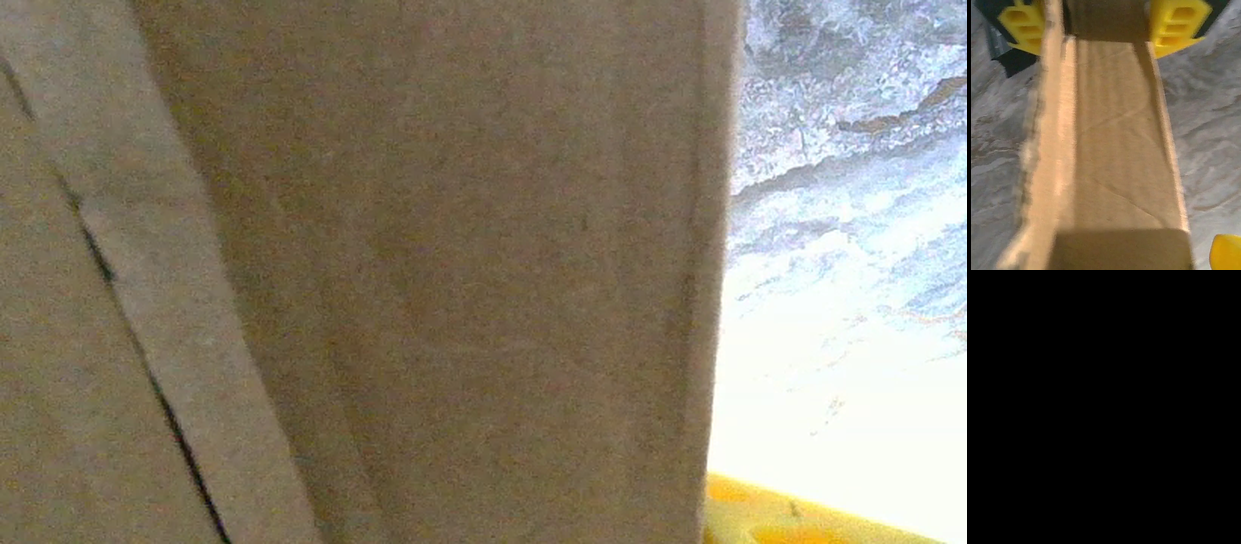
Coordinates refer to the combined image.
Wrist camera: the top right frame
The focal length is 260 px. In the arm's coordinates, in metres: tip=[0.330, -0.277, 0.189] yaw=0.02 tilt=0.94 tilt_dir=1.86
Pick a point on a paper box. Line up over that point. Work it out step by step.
Paper box: pixel (1118, 161)
Where the gripper would land: (1079, 251)
Gap right in the picture ≈ 0.017 m
Gap up in the picture ≈ 0.033 m
Picture right, in the arm's axes = (cos(yaw), sin(yaw)) = (cos(0.02), sin(0.02)) = (1.000, 0.020)
Picture up, in the arm's axes = (-sin(yaw), cos(yaw)) = (-0.020, 1.000)
Move = gap right × picture right + gap up × picture up = 0.017 × (1.000, 0.020) + 0.033 × (-0.020, 1.000) = (0.016, 0.033) m
New position = tip + move = (0.330, -0.277) + (0.016, 0.033) = (0.346, -0.244) m
Distance to move = √(0.016² + 0.033²) = 0.037 m
Lined up before moving (within 0.02 m)? 0.037 ≥ 0.02, so no
